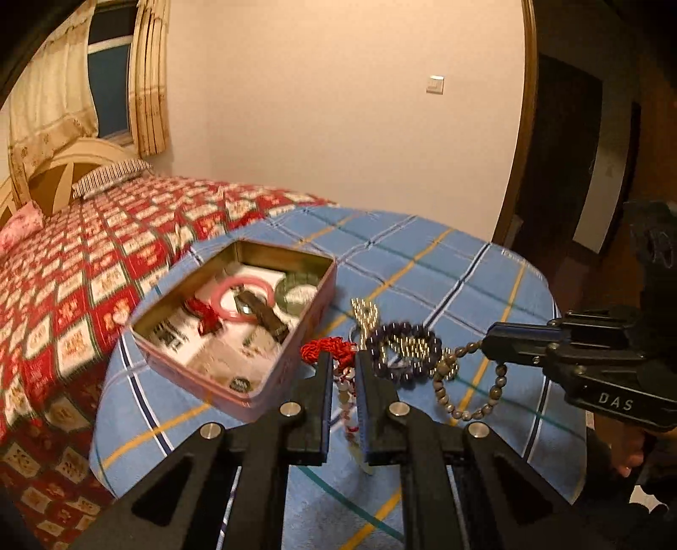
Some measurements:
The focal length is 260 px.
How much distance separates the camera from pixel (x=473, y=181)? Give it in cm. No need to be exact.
108

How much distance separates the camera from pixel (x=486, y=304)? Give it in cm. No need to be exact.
31

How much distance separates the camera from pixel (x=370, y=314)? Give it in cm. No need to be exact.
28

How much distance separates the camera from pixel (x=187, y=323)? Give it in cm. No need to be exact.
25

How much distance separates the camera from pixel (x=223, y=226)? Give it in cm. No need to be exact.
47

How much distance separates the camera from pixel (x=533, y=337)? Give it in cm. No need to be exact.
12

